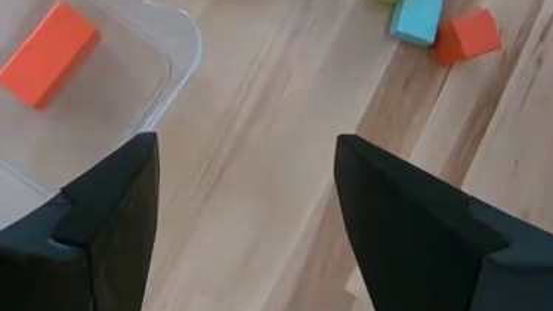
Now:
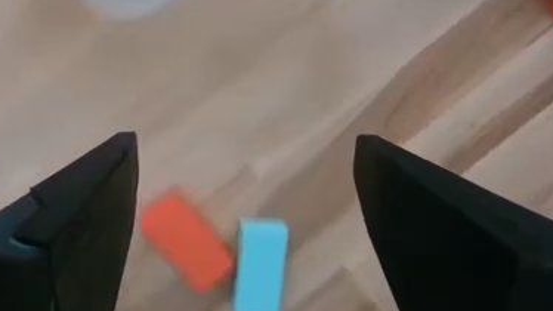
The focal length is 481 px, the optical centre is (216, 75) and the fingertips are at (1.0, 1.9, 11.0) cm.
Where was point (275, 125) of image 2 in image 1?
[249, 265]
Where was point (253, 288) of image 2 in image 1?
out of view
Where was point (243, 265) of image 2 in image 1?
out of view
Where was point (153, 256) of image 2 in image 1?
out of view
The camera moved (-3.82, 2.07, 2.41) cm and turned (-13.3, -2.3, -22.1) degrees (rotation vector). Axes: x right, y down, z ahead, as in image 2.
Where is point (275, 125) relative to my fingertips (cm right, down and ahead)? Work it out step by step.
Match in image 1: (249, 265)
Lens distortion: small
Without the rotation = (249, 265) rotated by (13.3, 2.3, 22.1) degrees = (216, 149)
Disparity in x = 216 - 275 = -59 px
Pixels from centre = 216 - 216 = 0 px
Depth = (focal length · move right - pixels from centre · move ahead) / disparity = (481 · (-3.82) - 0 · 2.41) / (-59) = (-1837.42 - 0) / (-59) = -1837.42 / (-59) = 31.1 cm
Right of the camera = (x - centre x) · depth / focal length = (275 - 216) · 31.1 / 481 = 3.8 cm
Down from the camera = (y - centre y) · depth / focal length = (125 - 75) · 31.1 / 481 = 3.2 cm
From the fingertips = (right, down, depth) - fingertips = (3.8, 3.2, 31.1) - (1.0, 1.9, 11.0) = (2.8, 1.3, 20.1) cm
Between the fingers? no
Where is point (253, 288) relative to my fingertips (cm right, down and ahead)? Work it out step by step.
Match in image 1: out of view, so can't triangulate
Depth by eye ≈ 30.7 cm
Right of the camera = (x - centre x) · depth / focal length = (253 - 216) · 30.7 / 481 = 2.4 cm
Down from the camera = (y - centre y) · depth / focal length = (288 - 75) · 30.7 / 481 = 13.6 cm
From the fingertips = (right, down, depth) - fingertips = (2.4, 13.6, 30.7) - (1.0, 1.9, 11.0) = (1.4, 11.7, 19.7) cm
Between the fingers? no
